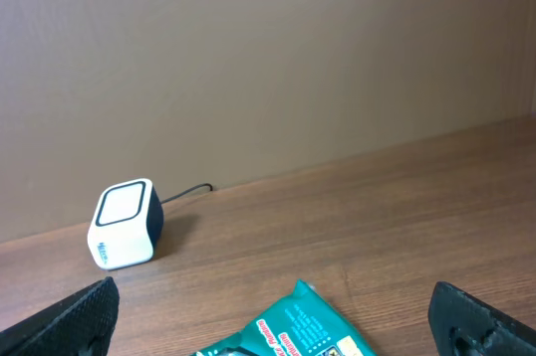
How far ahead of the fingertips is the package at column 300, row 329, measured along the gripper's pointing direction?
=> 12.0 cm
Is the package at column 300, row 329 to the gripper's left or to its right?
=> right
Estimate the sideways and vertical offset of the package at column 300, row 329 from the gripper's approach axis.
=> 2.1 cm right, 15.6 cm down
